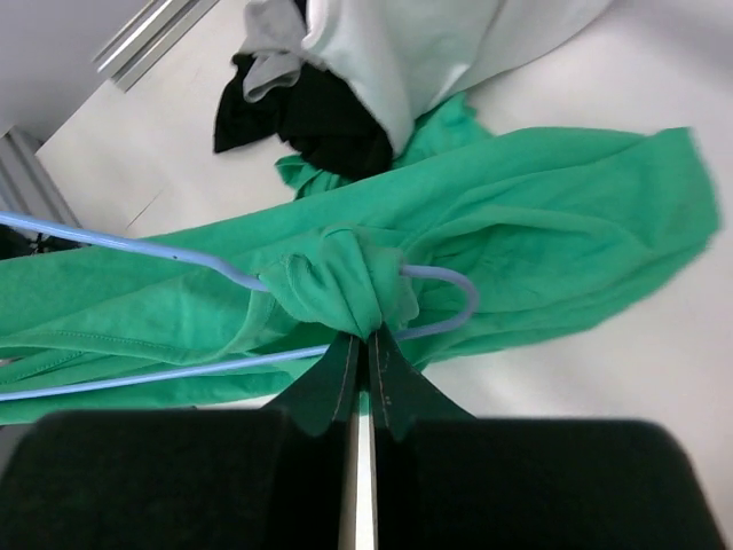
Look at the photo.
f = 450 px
The distance between the camera and the surface at (x=609, y=482) comes out to 3.1 centimeters.
The Euclidean distance from the surface at (x=609, y=482) to the surface at (x=301, y=140) measures 41.2 centimeters.
Looking through the camera, the surface at (x=209, y=299) is about 24.7 centimeters away.
